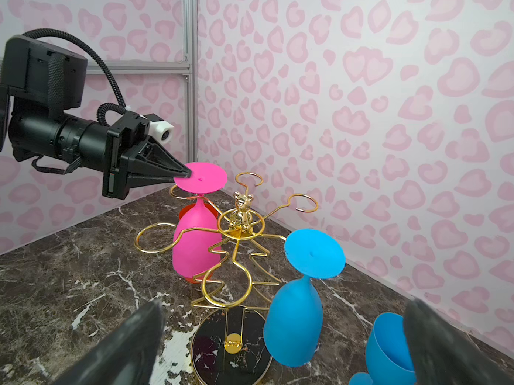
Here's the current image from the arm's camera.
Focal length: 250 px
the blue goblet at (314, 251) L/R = Right
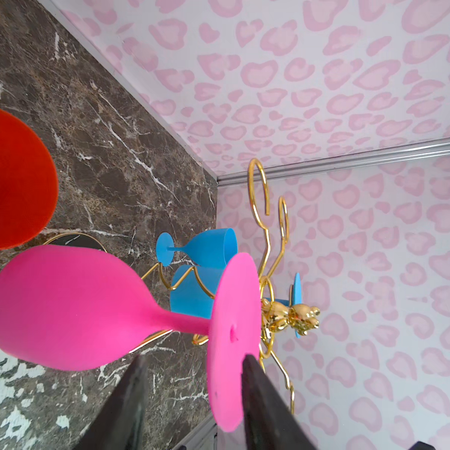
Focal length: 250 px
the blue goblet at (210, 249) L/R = Right
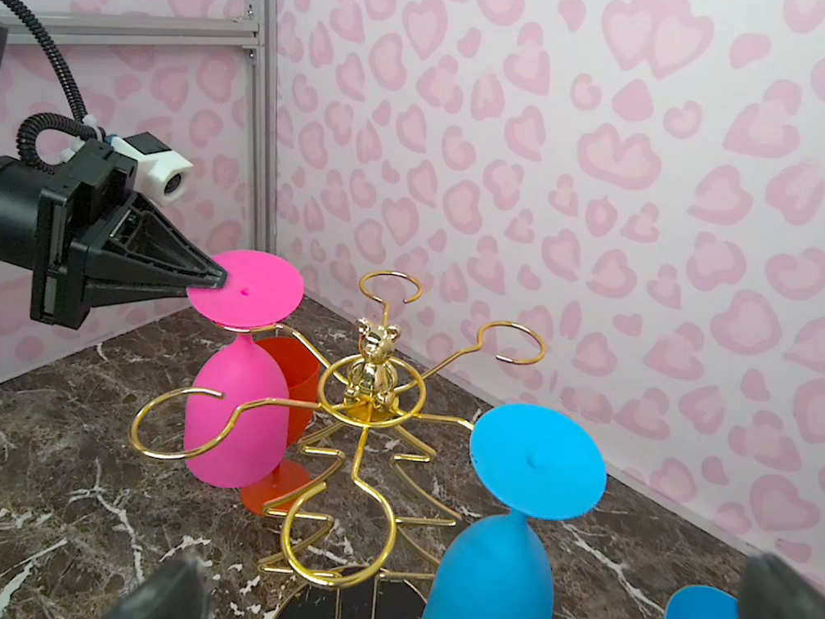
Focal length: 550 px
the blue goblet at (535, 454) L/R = Right
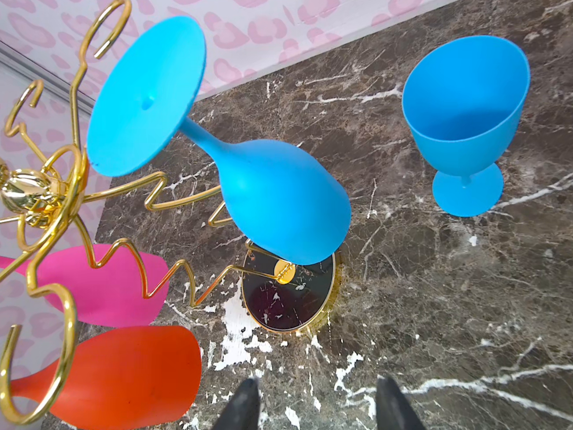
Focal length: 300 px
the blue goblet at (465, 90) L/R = Right
